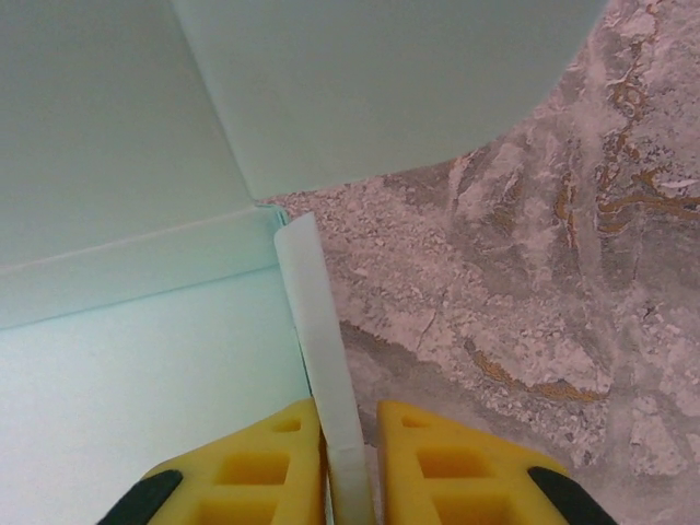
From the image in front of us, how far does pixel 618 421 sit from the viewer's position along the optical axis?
111mm

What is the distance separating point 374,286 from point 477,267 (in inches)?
1.11

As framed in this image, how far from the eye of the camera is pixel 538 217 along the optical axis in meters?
0.118

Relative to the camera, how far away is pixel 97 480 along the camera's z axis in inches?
4.19

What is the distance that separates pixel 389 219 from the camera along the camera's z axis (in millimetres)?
115

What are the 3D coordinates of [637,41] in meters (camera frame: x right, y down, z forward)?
(0.086, -0.067, 0.127)

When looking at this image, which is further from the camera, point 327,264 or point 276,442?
point 327,264

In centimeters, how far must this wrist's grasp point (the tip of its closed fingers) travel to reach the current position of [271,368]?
2.9

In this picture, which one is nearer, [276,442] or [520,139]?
[276,442]

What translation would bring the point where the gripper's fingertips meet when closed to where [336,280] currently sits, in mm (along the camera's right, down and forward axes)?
(-5, -31, 19)

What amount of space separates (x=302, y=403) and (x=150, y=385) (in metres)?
0.045

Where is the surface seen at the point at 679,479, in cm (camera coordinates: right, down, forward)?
(8.5, 5.6, 10.9)

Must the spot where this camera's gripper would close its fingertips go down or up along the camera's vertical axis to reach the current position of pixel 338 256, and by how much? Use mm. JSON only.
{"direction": "up", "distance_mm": 37}

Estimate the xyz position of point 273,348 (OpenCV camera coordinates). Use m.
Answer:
(-0.020, 0.022, 0.111)

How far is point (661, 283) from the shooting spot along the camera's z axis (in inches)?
4.59

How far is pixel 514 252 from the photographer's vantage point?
0.380 feet

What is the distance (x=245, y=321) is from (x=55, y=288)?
4.9 centimetres

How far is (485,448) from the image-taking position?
7.0 cm

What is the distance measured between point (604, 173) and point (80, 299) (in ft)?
0.480

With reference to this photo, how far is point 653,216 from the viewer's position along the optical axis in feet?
0.391

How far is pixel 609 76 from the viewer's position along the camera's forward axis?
0.410ft

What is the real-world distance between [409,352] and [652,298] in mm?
69

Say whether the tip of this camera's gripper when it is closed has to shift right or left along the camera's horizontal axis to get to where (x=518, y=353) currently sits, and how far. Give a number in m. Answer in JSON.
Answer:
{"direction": "right", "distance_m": 0.043}

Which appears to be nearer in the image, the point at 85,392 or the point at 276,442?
the point at 276,442

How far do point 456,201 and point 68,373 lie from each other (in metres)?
0.112
